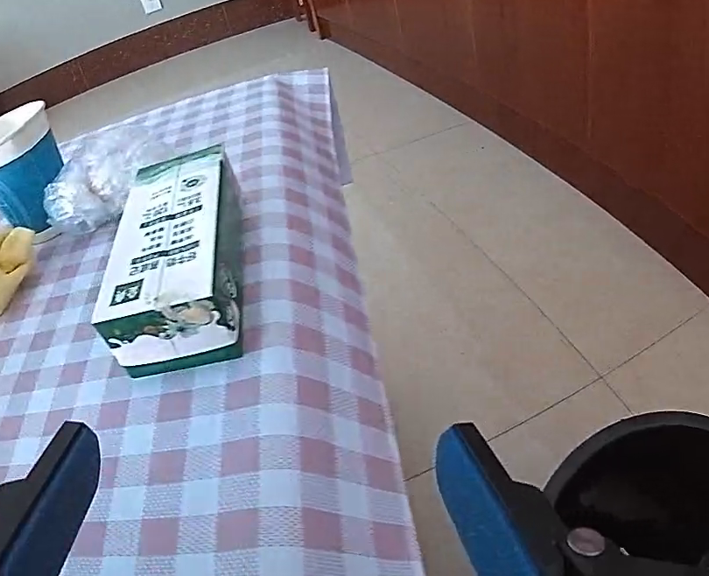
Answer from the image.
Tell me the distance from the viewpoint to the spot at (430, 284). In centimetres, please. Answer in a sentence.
The estimated depth of the spot at (430, 284) from the camera is 91.5 centimetres.
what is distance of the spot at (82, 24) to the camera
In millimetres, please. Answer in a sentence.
The distance from the camera to the spot at (82, 24) is 2133 millimetres.
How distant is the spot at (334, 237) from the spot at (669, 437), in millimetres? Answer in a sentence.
The vector from the spot at (669, 437) to the spot at (334, 237) has a length of 332 millimetres.
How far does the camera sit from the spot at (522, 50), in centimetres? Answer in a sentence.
The camera sees the spot at (522, 50) at a depth of 98.5 centimetres.
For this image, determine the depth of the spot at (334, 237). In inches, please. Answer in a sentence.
From the lens, the spot at (334, 237) is about 12.3 inches away.
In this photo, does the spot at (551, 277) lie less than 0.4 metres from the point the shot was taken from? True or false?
false
